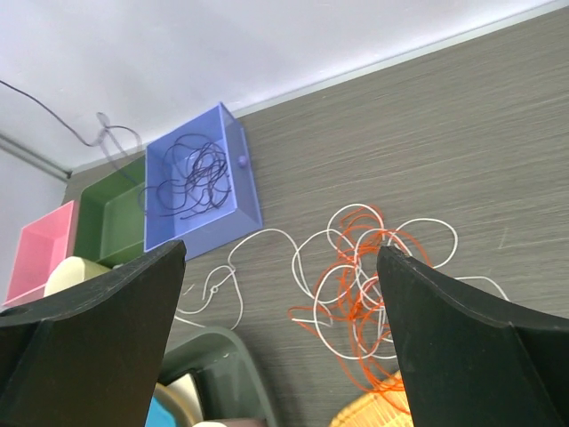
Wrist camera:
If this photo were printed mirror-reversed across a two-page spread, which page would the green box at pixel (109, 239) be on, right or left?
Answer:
Right.
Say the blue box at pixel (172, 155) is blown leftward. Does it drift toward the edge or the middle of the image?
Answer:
The edge.
